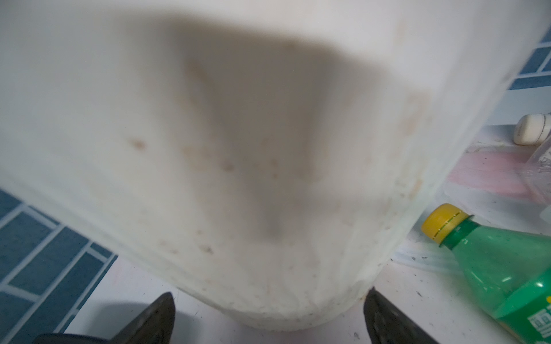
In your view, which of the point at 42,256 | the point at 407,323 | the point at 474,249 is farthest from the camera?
the point at 42,256

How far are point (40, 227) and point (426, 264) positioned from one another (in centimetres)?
40.6

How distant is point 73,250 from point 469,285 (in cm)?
41.6

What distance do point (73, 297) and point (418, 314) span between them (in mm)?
387

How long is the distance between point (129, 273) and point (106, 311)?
1.51 inches

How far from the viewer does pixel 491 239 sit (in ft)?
0.431

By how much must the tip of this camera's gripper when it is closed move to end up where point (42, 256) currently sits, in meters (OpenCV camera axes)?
(-0.262, 0.022, 0.129)

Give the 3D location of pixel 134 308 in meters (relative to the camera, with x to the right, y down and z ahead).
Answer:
(-0.137, 0.115, 0.197)

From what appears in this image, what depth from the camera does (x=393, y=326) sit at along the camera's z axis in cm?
7.0

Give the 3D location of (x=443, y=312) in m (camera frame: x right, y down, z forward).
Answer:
(0.133, 0.087, 0.145)

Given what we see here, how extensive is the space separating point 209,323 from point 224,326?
0.015m

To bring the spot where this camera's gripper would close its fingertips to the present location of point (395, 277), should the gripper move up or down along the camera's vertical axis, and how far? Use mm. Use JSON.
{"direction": "down", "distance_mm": 22}

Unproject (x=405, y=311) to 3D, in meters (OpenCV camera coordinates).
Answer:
(0.107, 0.090, 0.150)

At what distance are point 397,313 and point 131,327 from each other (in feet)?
0.334

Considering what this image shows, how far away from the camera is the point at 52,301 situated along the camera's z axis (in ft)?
0.758

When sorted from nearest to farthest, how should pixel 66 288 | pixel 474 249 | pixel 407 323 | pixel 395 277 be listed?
1. pixel 407 323
2. pixel 474 249
3. pixel 395 277
4. pixel 66 288

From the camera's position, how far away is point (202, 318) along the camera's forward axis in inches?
6.96

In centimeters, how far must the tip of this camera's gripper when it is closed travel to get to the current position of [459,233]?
15.2

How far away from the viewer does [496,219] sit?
0.182 metres

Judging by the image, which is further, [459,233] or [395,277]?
[395,277]

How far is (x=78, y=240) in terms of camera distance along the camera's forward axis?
10.17 inches

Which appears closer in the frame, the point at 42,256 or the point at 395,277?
the point at 395,277

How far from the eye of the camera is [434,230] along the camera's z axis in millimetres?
151

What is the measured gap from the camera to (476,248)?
0.432 ft

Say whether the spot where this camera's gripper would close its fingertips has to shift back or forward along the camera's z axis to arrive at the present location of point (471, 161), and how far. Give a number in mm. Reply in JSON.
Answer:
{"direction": "forward", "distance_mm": 139}

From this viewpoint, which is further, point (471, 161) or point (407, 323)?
point (471, 161)

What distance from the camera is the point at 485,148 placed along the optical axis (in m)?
0.243
